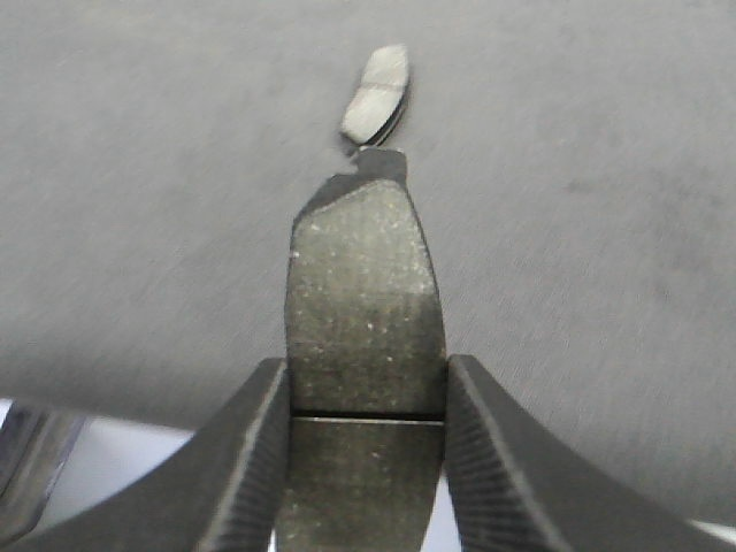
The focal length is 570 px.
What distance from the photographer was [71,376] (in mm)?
316

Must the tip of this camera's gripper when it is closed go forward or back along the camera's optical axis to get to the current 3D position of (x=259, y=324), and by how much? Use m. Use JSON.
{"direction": "forward", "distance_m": 0.203}

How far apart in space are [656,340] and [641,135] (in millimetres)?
152

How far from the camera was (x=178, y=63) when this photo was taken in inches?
17.74

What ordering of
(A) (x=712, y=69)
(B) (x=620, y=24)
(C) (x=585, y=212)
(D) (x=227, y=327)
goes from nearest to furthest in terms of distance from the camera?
(D) (x=227, y=327) → (C) (x=585, y=212) → (A) (x=712, y=69) → (B) (x=620, y=24)

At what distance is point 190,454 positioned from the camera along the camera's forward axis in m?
0.081

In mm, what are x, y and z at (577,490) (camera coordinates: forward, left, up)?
(73, -26, -30)

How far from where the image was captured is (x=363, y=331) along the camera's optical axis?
0.120 m

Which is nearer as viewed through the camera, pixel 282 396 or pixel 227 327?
pixel 282 396

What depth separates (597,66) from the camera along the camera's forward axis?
42.6 cm

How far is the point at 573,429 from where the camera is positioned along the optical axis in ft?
0.935

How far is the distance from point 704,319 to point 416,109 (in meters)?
0.225

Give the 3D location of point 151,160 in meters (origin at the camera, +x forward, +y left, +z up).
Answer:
(0.396, 0.152, 0.068)

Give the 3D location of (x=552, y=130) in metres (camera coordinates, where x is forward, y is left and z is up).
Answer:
(0.392, -0.124, 0.087)

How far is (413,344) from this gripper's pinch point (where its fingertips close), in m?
0.015

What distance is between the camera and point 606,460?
27.9 centimetres

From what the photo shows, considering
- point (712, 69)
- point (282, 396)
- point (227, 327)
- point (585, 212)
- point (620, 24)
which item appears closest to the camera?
point (282, 396)

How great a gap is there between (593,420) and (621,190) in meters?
0.151

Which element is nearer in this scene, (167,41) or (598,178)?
(598,178)

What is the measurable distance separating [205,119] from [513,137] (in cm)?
22.0

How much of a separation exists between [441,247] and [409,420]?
228mm

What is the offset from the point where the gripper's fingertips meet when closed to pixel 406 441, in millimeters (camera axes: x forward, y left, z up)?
(0, -7, -9)

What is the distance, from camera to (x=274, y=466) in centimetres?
10.2

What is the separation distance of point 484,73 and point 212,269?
0.805 ft

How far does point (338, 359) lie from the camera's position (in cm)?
12.0

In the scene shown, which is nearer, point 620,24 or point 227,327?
point 227,327

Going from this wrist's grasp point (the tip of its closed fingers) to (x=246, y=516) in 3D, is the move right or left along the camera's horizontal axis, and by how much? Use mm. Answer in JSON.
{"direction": "left", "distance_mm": 18}
